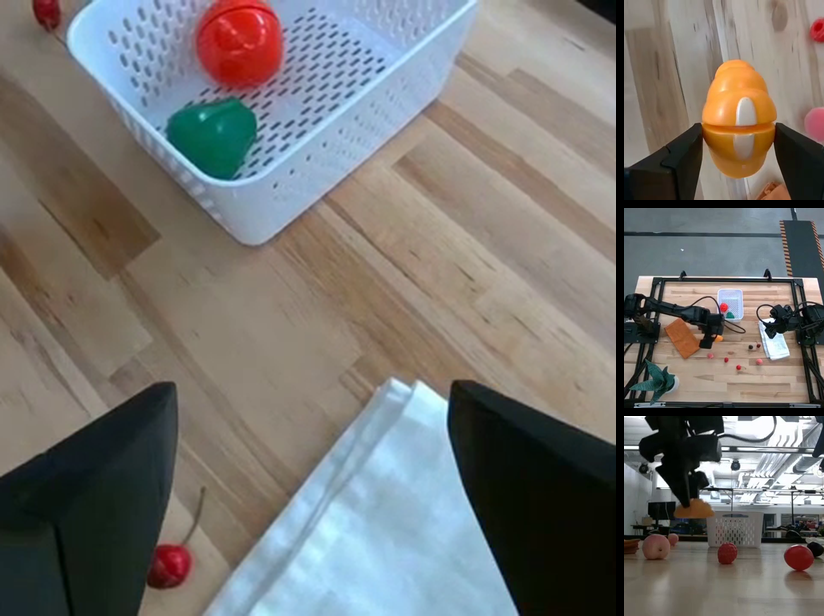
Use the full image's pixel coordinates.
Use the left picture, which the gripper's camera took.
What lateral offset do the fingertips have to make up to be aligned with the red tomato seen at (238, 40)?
left 2.8cm

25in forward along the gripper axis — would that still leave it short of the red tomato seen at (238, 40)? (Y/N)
N

